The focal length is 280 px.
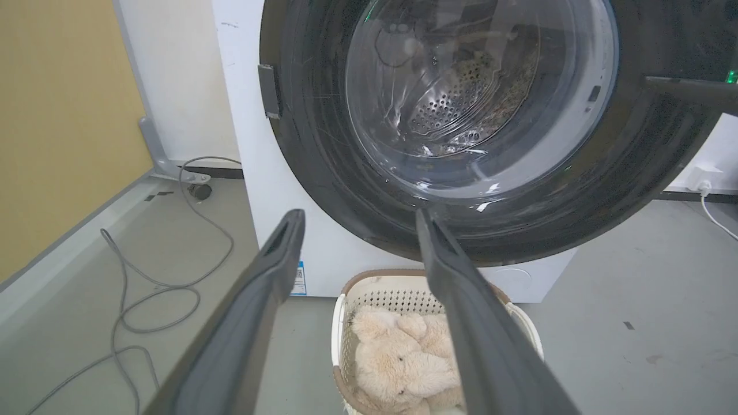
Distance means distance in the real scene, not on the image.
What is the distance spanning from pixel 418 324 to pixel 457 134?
32.5cm

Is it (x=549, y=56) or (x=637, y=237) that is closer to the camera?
(x=549, y=56)

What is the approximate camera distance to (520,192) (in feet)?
1.51

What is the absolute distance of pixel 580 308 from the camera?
678 mm

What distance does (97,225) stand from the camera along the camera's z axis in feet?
2.55

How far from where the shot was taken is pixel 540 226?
0.45 meters

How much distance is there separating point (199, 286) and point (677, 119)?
922mm

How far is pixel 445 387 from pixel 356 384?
0.13 metres

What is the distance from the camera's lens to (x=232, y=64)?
13.88 inches

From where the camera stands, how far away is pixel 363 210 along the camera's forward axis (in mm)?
452

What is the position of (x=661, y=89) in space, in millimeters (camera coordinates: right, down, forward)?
(358, -137, 323)

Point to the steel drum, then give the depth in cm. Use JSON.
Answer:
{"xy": [456, 98], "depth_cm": 43.0}

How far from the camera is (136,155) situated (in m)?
0.90

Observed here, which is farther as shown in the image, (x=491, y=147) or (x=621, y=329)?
(x=621, y=329)

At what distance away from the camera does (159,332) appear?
0.58 m

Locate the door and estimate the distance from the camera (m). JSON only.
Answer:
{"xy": [323, 144], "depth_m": 0.395}

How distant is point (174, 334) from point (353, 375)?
1.351ft

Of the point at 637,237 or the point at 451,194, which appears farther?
the point at 637,237

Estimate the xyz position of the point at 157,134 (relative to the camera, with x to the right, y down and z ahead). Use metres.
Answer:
(-0.729, -0.231, 0.959)
